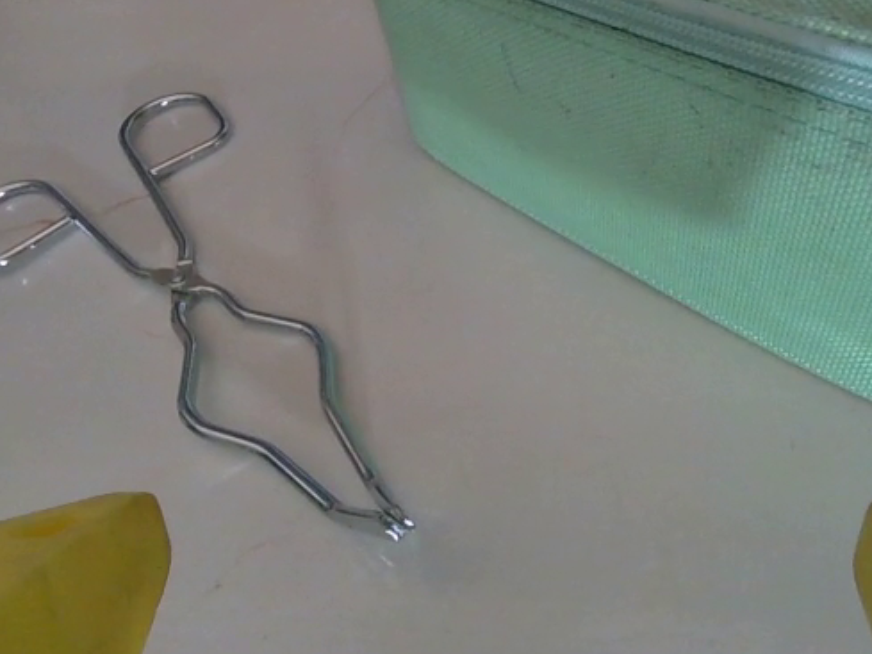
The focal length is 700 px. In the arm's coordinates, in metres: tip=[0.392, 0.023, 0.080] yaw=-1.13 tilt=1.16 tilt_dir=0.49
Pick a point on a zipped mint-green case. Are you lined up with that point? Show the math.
Zipped mint-green case: pixel (739, 122)
Going straight down, the gripper lands at: (550, 649)
Offset right in the image ≈ 0.046 m
Offset up in the image ≈ 0.083 m
Image right, in the arm's axes = (cos(yaw), sin(yaw)) = (cos(-1.13), sin(-1.13)) = (0.427, -0.904)
Image up, in the arm's axes = (-sin(yaw), cos(yaw)) = (0.904, 0.427)
Move = offset right * image right + offset up * image up = 0.046 * (0.427, -0.904) + 0.083 * (0.904, 0.427) = (0.095, -0.006) m
Goal = tip + move = (0.392, 0.023) + (0.095, -0.006) = (0.487, 0.017) m
Distance to move = sqrt(0.095^2 + (-0.006)^2) = 0.095 m
Lined up (within 0.02 m)? 0.095 >= 0.02, so no
